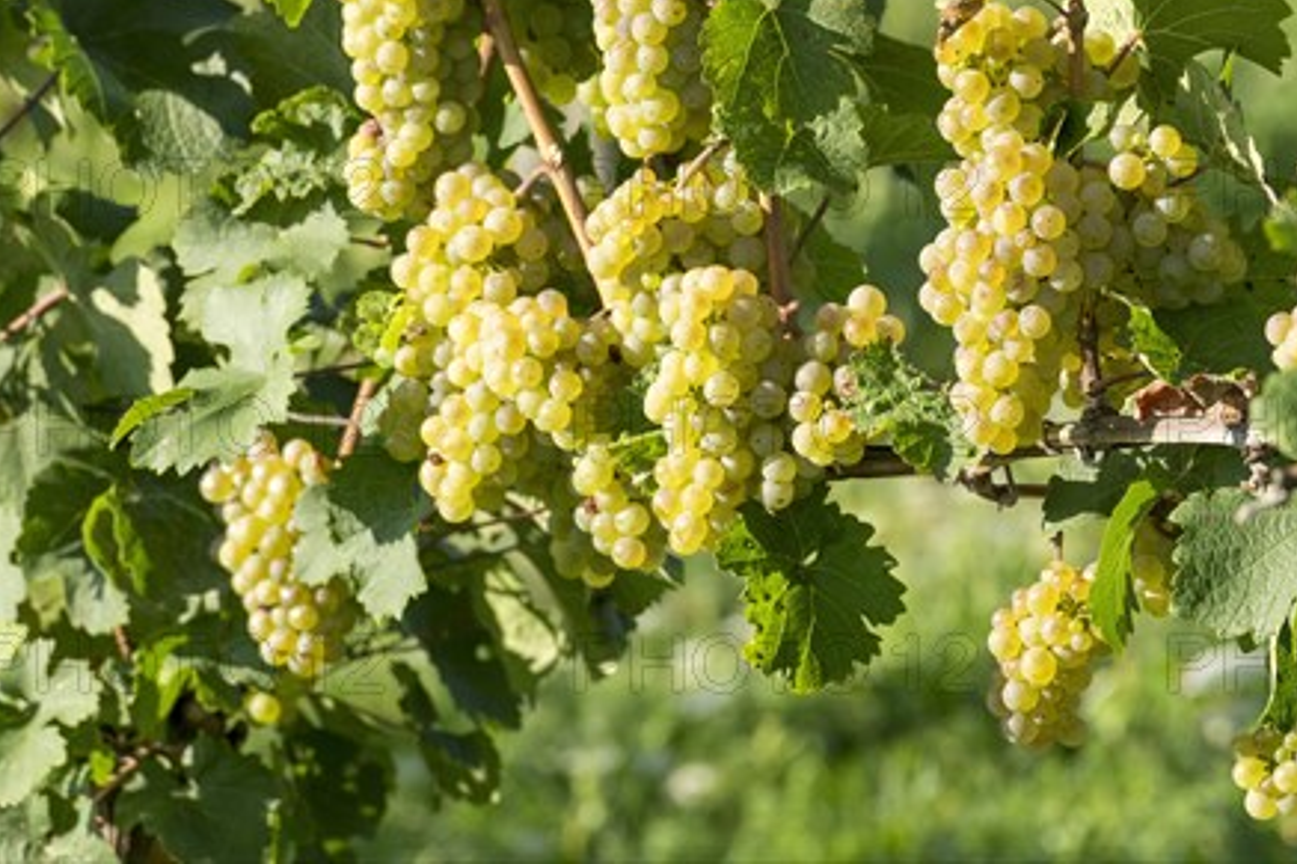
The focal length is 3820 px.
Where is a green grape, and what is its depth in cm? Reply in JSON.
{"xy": [1046, 224], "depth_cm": 139.3}
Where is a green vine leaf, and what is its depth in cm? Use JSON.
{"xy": [790, 78], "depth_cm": 147.0}
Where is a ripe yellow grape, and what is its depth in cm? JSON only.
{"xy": [402, 51], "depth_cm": 156.6}
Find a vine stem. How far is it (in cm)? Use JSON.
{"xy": [514, 60], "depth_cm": 157.7}
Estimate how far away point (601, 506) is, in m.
1.504
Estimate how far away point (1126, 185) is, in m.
1.413
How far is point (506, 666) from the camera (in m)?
1.918
